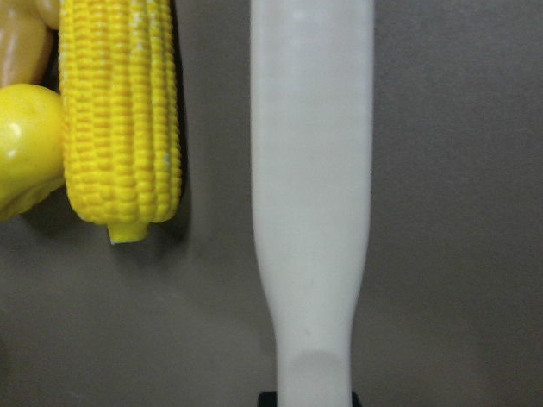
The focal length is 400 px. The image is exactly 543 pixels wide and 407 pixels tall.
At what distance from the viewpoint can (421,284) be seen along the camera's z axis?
17.8 cm

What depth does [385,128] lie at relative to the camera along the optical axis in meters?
0.178

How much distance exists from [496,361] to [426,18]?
0.150 metres

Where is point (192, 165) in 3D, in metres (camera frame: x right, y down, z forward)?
(-0.041, -0.019, 0.207)

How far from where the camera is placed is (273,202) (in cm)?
11.6

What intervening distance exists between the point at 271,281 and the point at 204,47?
134 mm

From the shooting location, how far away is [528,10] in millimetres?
159

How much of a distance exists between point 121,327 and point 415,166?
0.179 meters

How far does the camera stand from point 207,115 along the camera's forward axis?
0.664 ft

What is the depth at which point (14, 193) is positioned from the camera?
19.6 centimetres

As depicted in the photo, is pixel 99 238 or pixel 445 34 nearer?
pixel 445 34

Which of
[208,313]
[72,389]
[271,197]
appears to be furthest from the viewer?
[72,389]

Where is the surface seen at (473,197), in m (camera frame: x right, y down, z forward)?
(0.086, -0.002, 0.170)

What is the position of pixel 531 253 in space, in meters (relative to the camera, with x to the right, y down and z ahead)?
(0.108, 0.021, 0.165)

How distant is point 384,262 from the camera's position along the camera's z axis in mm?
182

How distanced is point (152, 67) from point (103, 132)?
0.119 feet

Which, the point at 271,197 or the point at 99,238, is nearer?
the point at 271,197

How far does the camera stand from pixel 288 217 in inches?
4.53

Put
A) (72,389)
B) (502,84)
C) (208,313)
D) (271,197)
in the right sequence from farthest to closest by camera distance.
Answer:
1. (72,389)
2. (208,313)
3. (502,84)
4. (271,197)

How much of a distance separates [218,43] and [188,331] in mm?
150

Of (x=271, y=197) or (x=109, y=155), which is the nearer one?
(x=271, y=197)

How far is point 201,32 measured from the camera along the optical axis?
0.200m

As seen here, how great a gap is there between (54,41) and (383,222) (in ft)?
0.684
